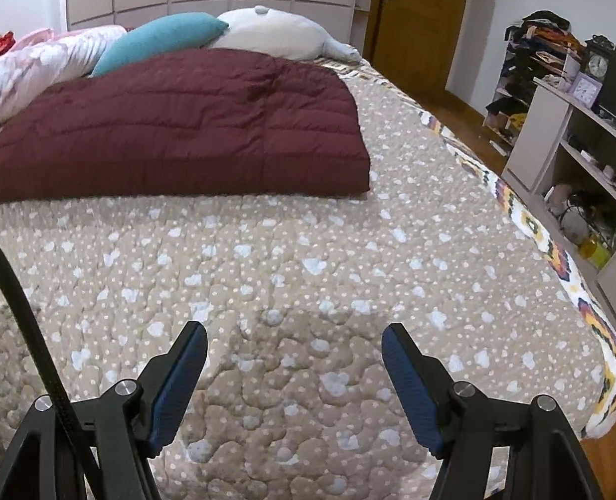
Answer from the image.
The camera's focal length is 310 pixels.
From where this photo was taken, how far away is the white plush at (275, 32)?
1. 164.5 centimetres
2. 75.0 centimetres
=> 2
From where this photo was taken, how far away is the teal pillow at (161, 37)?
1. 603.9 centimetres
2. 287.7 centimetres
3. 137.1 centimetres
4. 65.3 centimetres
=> 4
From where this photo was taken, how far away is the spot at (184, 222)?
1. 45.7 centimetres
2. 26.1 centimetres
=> 2
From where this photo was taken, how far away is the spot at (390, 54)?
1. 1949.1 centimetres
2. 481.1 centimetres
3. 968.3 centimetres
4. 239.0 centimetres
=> 4
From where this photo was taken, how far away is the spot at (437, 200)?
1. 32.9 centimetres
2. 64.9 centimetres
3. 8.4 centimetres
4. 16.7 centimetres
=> 1
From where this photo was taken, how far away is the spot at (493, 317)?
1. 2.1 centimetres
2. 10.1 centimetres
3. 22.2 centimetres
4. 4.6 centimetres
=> 3
